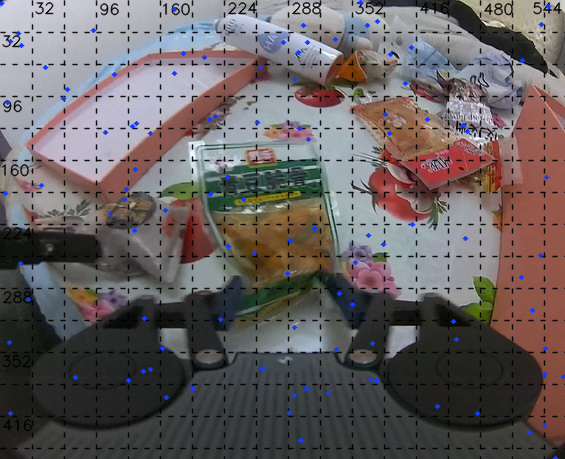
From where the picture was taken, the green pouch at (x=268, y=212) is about 146 mm away.
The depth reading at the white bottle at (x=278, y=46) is 316 mm.
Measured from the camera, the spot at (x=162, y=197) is 222 mm away.
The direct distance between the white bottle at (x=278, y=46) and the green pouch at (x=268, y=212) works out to 295 mm.
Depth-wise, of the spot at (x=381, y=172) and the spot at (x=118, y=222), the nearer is the spot at (x=118, y=222).
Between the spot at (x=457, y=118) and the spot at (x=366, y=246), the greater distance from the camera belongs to the spot at (x=457, y=118).
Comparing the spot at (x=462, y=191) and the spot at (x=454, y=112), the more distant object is the spot at (x=454, y=112).
